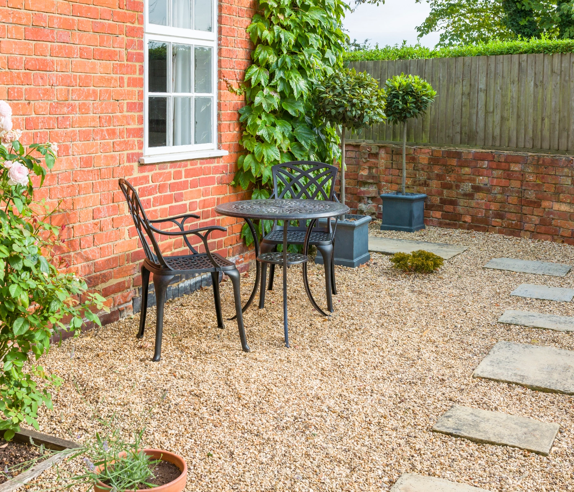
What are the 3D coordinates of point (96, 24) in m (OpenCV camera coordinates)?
(-1.24, -1.44, 4.11)

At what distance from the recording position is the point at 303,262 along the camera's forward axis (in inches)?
179

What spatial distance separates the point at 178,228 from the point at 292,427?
8.34 ft

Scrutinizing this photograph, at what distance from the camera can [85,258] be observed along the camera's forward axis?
4.22 m

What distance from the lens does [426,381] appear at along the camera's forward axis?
3547mm

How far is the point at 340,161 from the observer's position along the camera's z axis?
25.1 feet

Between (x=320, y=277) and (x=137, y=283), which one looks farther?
(x=320, y=277)

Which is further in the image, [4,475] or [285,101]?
[285,101]

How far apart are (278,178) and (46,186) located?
2.24 meters

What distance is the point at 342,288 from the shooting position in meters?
5.47

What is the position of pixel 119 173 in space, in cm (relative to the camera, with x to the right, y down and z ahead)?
(-117, -51, 442)

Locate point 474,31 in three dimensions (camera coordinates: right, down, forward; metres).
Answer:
(6.48, -7.39, 21.84)

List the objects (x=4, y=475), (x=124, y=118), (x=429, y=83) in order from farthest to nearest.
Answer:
(x=429, y=83)
(x=124, y=118)
(x=4, y=475)

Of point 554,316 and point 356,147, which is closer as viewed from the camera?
point 554,316

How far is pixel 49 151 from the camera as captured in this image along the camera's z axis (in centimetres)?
251

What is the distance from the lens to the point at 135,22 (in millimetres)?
4434

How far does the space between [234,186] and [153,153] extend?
1.11 m

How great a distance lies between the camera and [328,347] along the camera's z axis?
4082mm

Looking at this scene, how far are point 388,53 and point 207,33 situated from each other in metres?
4.39

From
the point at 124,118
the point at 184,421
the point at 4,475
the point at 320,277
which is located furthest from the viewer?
the point at 320,277

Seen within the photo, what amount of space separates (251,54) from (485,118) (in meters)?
3.62

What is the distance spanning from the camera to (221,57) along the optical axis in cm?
533

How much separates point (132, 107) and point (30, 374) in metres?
1.99
